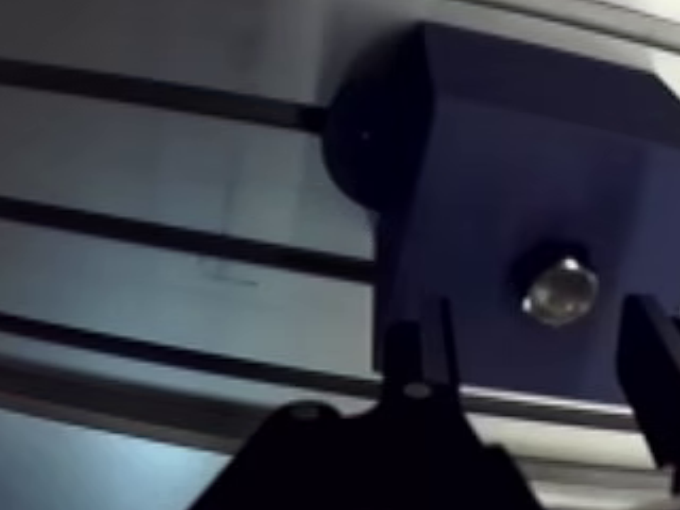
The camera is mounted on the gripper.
the metal bolt at (x=559, y=292) depth value (cm): 18.2
the dark blue block at (x=530, y=192)–the metal bolt at (x=559, y=292) distance (cm): 2.4
closest to lens, the dark blue block at (x=530, y=192) or the point at (x=137, y=402): dark blue block at (x=530, y=192)
the point at (x=598, y=366) compared to the point at (x=139, y=113), nearer: point at (x=598, y=366)
